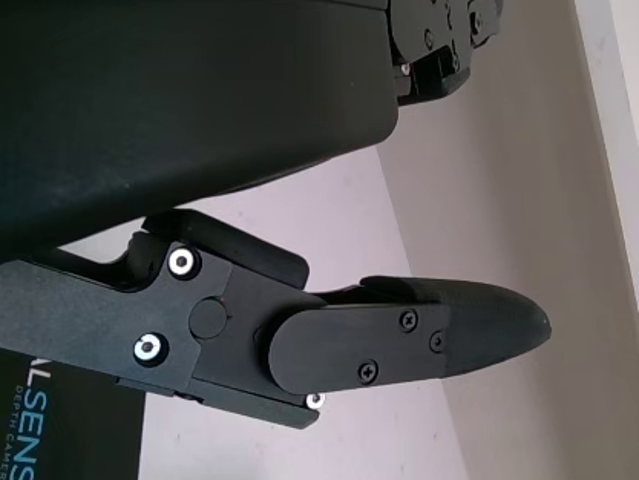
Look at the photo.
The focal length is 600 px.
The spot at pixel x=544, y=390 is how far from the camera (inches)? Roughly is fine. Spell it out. twenty-four inches
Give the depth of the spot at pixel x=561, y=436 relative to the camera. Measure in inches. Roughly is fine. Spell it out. twenty-four inches
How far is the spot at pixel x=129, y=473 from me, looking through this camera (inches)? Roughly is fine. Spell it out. eight inches
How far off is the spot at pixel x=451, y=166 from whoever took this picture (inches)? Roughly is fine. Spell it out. twenty-three inches
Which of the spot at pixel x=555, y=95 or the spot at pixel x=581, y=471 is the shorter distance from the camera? the spot at pixel x=555, y=95
